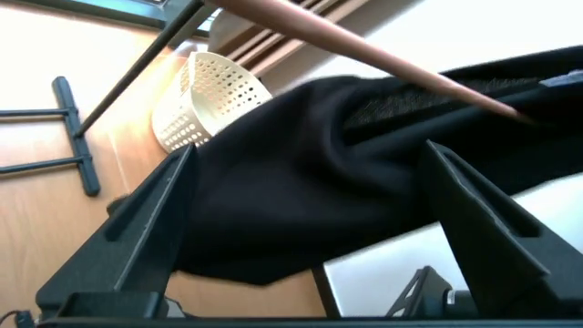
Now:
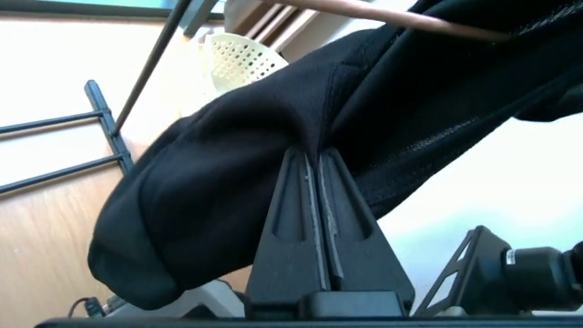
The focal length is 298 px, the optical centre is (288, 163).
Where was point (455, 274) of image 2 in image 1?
[402, 310]
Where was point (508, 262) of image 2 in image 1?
[449, 302]
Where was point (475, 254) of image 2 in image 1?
[422, 292]
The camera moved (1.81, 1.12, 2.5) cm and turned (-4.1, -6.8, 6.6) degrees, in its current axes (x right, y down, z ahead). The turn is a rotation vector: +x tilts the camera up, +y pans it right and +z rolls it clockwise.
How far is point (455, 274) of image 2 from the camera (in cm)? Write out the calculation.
Same point in image 1: (402, 310)
Lens distortion: small
With the camera's turn undone = (402, 310) rotated by (4.1, 6.8, -6.6) degrees = (456, 276)
Disparity in y = 276 - 274 = 2 px, too small to triangulate
Estimated depth ≈ 40.5 cm
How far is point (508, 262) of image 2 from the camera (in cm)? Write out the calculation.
Same point in image 1: (449, 302)
Lens distortion: small
With the camera's turn undone = (449, 302) rotated by (4.1, 6.8, -6.6) degrees = (507, 264)
Disparity in y = 264 - 262 = 2 px, too small to triangulate
Estimated depth ≈ 42.7 cm
